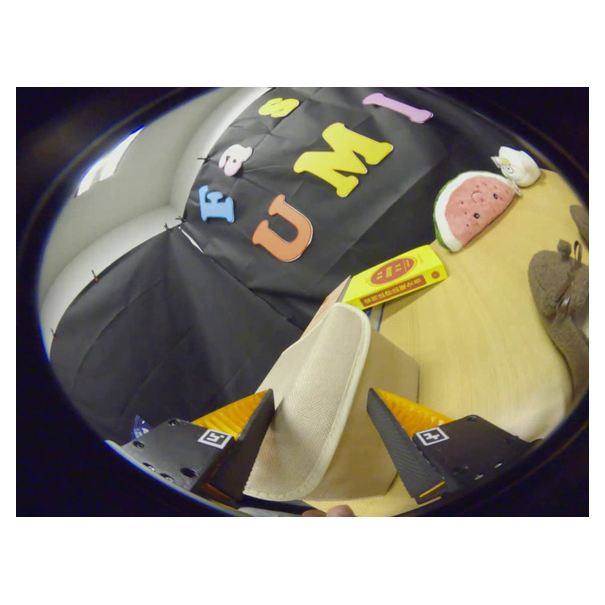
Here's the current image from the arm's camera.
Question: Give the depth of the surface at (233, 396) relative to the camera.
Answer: 814mm

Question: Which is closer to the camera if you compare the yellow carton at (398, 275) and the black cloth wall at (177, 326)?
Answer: The yellow carton

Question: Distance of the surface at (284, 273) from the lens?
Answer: 990mm

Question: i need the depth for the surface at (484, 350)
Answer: 144mm

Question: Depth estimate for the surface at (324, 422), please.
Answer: 104mm

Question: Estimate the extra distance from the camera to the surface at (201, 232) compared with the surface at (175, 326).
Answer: 248mm

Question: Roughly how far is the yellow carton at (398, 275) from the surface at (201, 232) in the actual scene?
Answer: 1312mm

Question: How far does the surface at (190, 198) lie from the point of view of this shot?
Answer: 1031mm

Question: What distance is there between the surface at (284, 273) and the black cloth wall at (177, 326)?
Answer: 698mm

